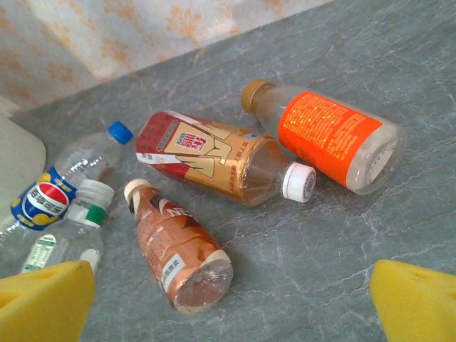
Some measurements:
Q: With only the camera's flash as light, would the Pepsi bottle @ (90, 157) receive more flash light than the orange bottle @ (192, 270)?
A: no B: yes
A: A
Q: If I crop a thin strip at a time from the left side, which of the Pepsi bottle @ (90, 157) or the orange-label bottle @ (320, 130) stays in the picture longer?
A: the Pepsi bottle B: the orange-label bottle
A: B
Q: In a mirror-image copy of the picture, is the Pepsi bottle @ (90, 157) farther left than the orange-label bottle @ (320, 130)?
A: no B: yes
A: A
Q: If the orange bottle @ (192, 270) were picked up and set down right beside the Pepsi bottle @ (90, 157), would it have moved mostly away from the camera or toward the camera?
A: away from the camera B: toward the camera
A: A
